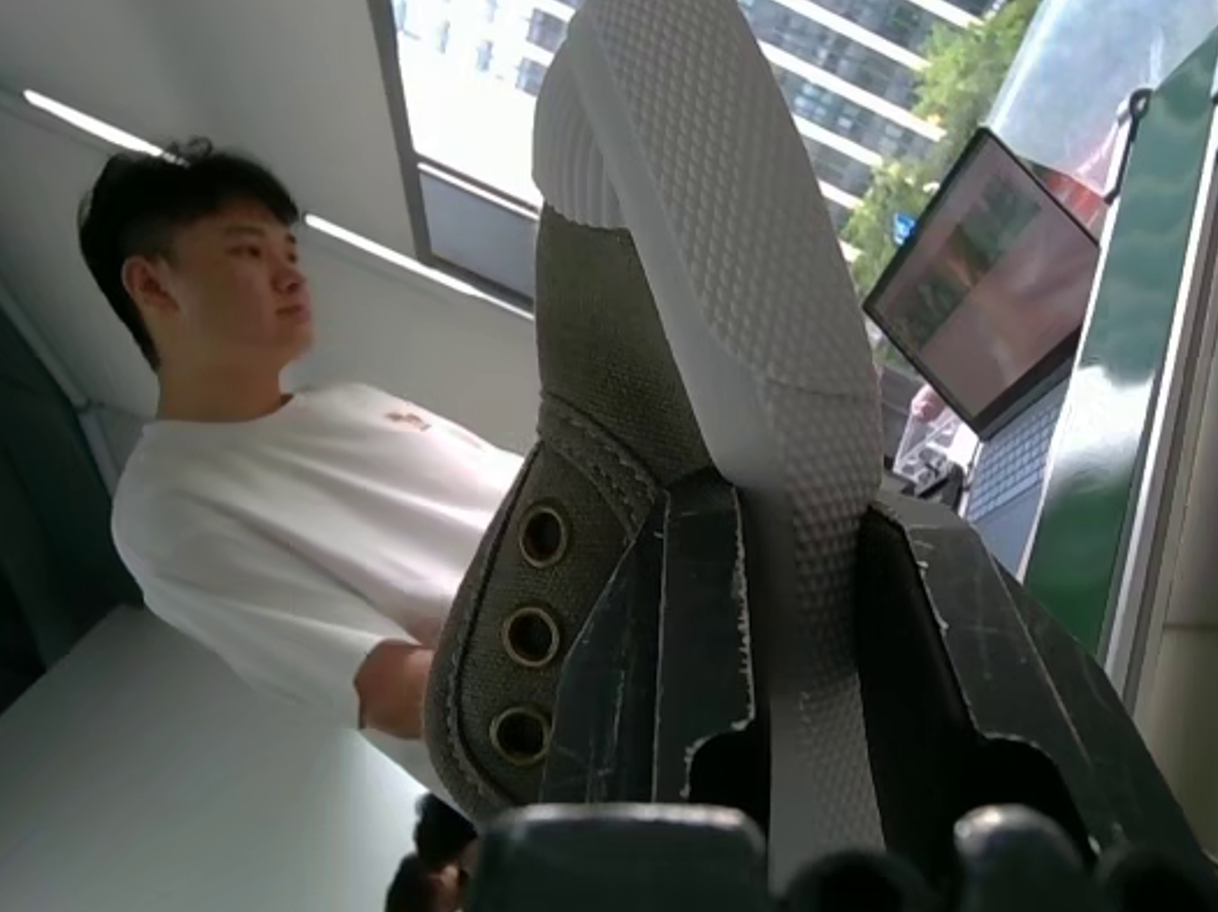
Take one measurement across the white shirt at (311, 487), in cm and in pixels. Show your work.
True size ≈ 31.0 cm
Edge pixels: (227, 662), (361, 387)
Size in the image = √((361 - 227)² + (662 - 387)²) = 306 px
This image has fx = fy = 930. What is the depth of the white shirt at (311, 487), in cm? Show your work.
Depth = focal length × true size / size in the image = 930 × 31.0 / 306 = 94.2 cm
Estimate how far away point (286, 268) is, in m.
0.915
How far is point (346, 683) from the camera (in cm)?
83.3
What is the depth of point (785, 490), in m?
0.086
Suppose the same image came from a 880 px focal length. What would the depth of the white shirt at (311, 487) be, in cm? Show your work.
Depth = focal length × true size / size in the image = 880 × 31.0 / 306 = 89.2 cm
